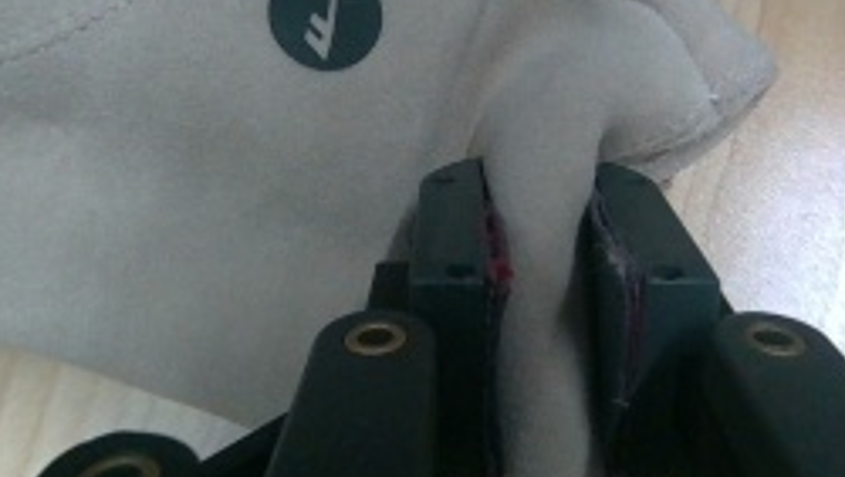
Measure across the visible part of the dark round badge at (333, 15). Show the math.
Actual size: about 2.0 cm
Opposite edges: (272, 15), (380, 15)
Size in pixels = 380 - 272 = 108 px
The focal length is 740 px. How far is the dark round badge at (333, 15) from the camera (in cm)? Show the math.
Depth = focal length * actual size / size in pixels = 740 * 2.0 / 108 = 13.7 cm
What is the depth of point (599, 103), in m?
0.106
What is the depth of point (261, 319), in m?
0.109
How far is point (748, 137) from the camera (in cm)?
12.7
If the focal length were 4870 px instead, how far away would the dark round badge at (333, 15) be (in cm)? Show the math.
Depth = focal length * actual size / size in pixels = 4870 * 2.0 / 108 = 90.2 cm
